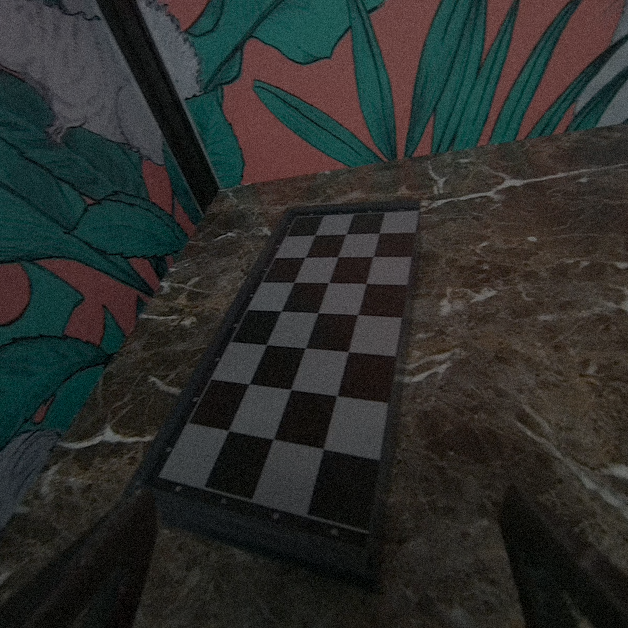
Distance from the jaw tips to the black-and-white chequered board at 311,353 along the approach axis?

115 millimetres

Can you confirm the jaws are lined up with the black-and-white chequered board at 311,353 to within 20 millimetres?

no

